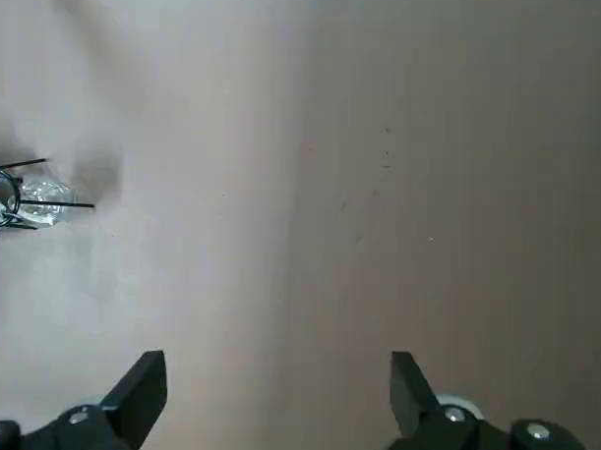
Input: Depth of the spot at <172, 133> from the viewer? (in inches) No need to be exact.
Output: 24 inches or so.
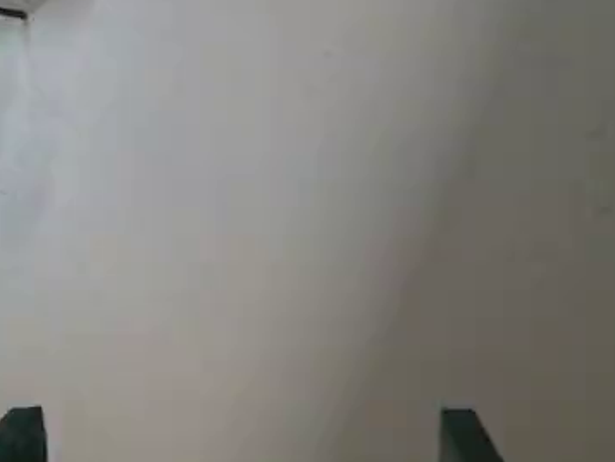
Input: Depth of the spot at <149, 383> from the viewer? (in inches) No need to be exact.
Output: 22 inches or so.
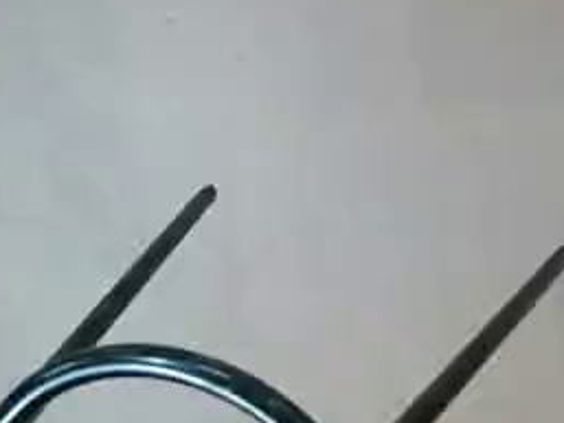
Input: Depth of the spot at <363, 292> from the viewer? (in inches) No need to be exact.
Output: 14 inches or so.
